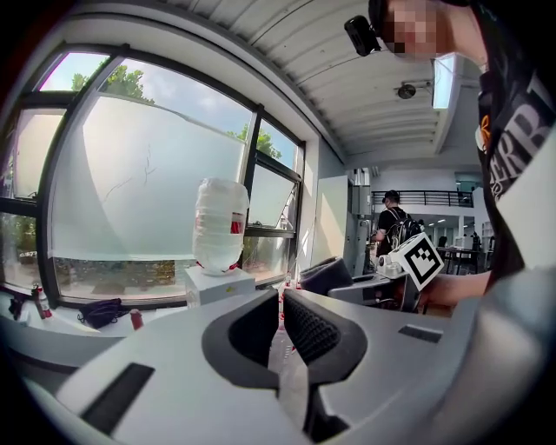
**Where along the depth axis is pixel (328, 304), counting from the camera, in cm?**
7.6 centimetres.

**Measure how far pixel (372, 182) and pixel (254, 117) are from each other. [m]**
6.356 metres.

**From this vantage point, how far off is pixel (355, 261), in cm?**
188.7 centimetres.

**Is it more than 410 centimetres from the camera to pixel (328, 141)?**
No.

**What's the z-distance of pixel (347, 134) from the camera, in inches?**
74.7 inches.

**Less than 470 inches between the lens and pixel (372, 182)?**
Yes.

